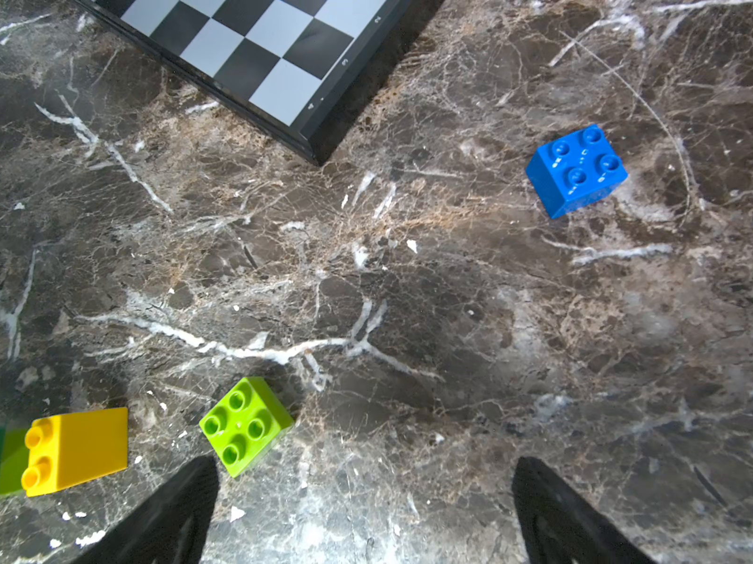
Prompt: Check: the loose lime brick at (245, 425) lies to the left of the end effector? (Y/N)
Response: Y.

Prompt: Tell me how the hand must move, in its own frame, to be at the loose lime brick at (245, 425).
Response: Left 5.8 cm / down 3.7 cm / forward 4.8 cm.

